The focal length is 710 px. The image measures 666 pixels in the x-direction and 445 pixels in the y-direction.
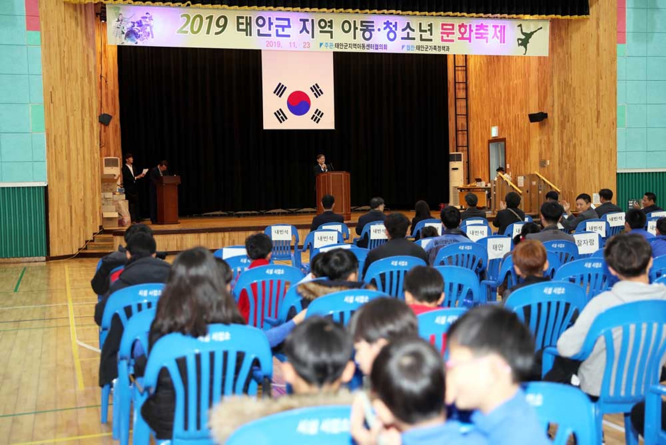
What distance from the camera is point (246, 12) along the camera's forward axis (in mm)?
11883

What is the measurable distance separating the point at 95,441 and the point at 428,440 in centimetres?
298

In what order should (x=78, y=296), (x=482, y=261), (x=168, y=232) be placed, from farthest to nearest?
(x=168, y=232)
(x=78, y=296)
(x=482, y=261)

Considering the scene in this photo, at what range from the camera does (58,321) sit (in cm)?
732

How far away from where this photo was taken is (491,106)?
18.1m

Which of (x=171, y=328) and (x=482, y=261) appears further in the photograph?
(x=482, y=261)

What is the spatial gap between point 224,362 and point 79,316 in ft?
17.7

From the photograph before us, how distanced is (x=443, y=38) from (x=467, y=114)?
6.99m

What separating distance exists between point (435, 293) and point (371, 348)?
118 centimetres

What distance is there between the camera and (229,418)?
5.89 feet

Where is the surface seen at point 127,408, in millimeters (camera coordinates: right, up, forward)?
(-991, -897, 3447)

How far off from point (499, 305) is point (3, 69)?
1144 centimetres

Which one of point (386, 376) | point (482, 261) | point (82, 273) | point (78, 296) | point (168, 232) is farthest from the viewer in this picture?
point (168, 232)

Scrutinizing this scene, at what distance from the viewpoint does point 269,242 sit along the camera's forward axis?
497cm

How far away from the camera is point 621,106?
14.5 metres

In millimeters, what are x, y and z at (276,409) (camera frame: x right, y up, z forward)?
(-140, -462, 1766)

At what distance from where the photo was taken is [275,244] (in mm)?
8336

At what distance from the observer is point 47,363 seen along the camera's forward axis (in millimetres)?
5719

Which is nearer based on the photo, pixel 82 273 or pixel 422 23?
pixel 82 273

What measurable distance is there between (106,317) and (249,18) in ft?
29.8

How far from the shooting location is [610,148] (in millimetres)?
14555

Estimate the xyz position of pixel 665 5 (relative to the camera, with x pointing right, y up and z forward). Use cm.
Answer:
(681, 443, 1462)

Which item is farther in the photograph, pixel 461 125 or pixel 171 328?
pixel 461 125
